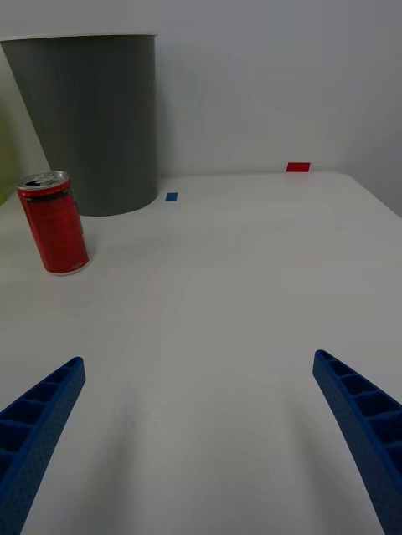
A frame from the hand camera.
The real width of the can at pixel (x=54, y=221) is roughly 2.0in.
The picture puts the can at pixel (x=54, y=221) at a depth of 13.1in.
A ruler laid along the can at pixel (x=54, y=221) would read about 4.4in.
